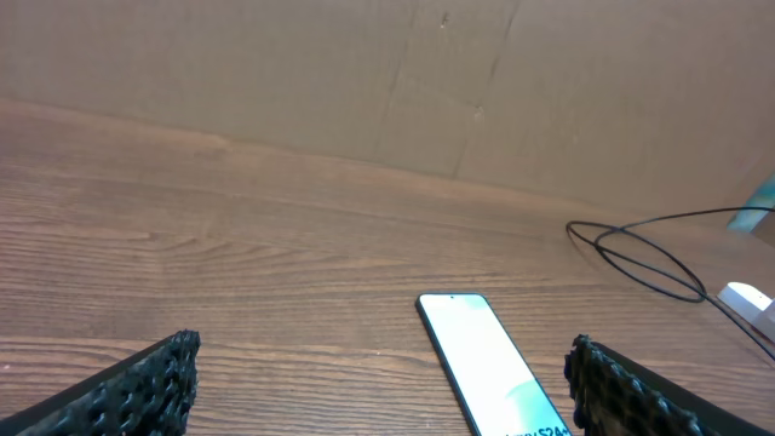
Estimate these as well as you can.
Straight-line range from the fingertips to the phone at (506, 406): 23.7 cm.
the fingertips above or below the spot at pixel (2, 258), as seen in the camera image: Below.
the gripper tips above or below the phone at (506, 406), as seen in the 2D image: Above.
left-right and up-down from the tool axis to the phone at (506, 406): 8.8 cm right and 17.9 cm down.
